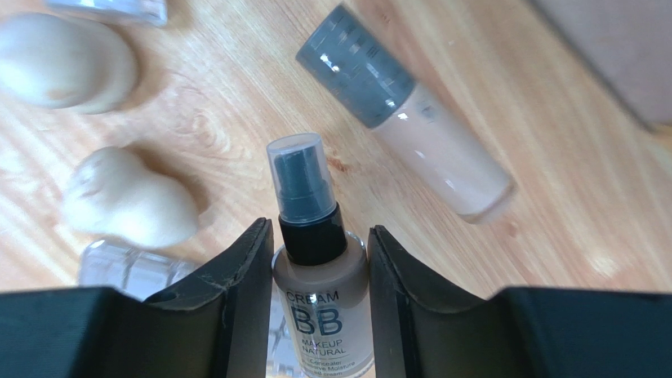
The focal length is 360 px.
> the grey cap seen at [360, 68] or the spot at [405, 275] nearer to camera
the spot at [405, 275]
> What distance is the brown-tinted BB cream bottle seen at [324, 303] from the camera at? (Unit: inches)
4.7in
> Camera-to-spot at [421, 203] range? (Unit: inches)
7.8in
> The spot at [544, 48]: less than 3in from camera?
no
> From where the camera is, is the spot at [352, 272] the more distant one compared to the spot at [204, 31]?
no
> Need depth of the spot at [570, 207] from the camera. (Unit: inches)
8.2in
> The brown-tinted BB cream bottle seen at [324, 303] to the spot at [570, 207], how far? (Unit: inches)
6.5in
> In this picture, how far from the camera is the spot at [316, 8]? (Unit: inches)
6.5in
